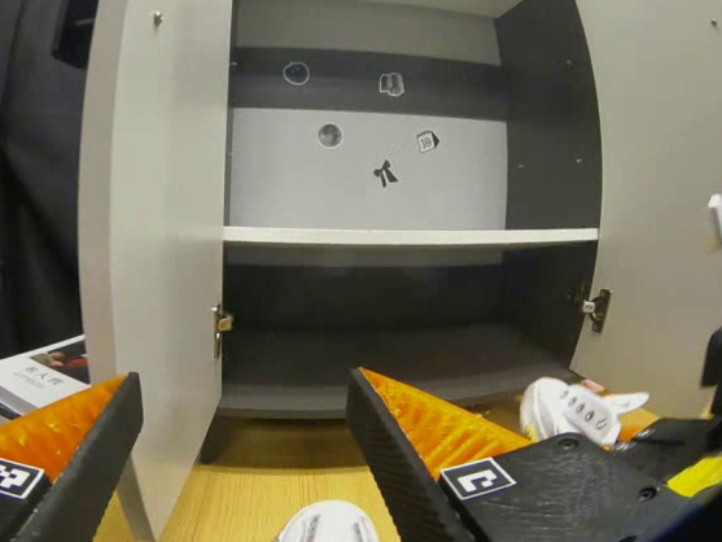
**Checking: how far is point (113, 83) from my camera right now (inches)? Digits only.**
4.3

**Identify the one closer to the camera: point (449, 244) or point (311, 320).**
point (449, 244)

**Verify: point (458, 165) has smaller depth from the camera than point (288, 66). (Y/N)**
N.

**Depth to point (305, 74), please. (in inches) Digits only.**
23.3

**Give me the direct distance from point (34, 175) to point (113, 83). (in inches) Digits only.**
30.1

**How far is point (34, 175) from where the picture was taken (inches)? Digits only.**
24.2

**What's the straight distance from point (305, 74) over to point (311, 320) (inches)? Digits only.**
17.6

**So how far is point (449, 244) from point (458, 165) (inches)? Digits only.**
13.0

